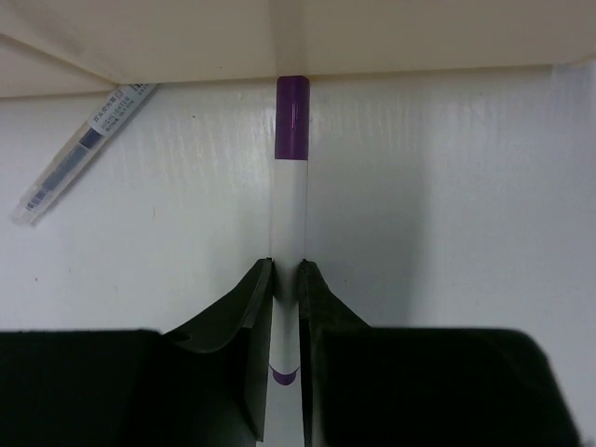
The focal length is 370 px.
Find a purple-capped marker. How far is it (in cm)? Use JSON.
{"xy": [291, 165], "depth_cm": 13.7}
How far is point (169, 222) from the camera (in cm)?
15.0
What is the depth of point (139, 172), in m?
0.146
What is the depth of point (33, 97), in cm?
14.2
